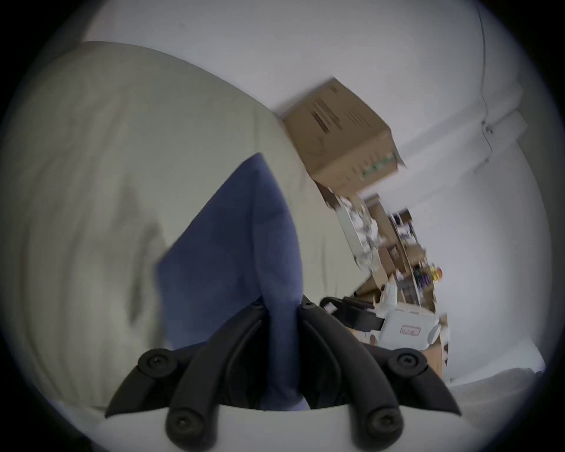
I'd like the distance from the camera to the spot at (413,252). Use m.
Around 2.137m.
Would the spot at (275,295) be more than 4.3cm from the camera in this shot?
yes
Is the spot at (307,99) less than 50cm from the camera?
no
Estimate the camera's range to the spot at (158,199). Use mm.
About 226mm from the camera.
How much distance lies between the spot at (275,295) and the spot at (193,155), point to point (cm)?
Estimated: 36.5cm.
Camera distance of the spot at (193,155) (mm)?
It's 324mm away.
